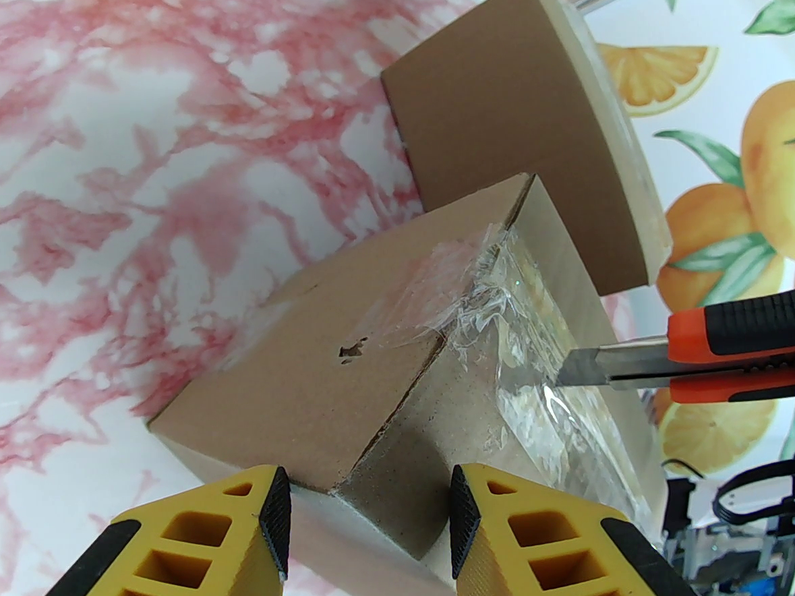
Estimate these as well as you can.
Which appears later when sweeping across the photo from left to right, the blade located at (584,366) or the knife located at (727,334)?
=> the knife
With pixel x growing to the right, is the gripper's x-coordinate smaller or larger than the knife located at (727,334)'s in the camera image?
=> smaller
